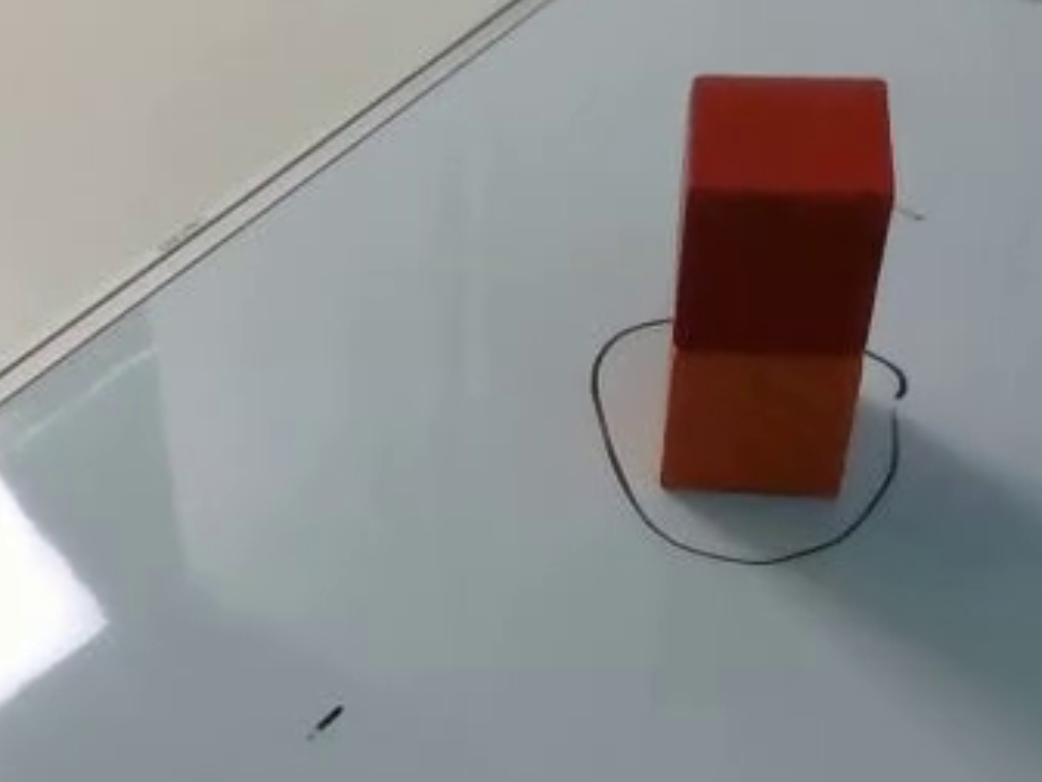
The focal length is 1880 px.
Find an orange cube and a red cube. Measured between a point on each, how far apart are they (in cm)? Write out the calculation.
Orange cube: at (761, 417), depth ~ 50.8 cm
Red cube: at (786, 212), depth ~ 46.1 cm
Gap in the image plane ~ 4.4 cm
Depth gap = 50.8 - 46.1 = 4.7 cm
Straight-line distance = sqrt(gap in the image plane**2 + depth gap**2) = sqrt(4.4**2 + 4.7**2) = 6.4 cm
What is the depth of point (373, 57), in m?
0.715
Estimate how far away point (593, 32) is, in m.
0.706
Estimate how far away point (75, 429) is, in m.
0.583
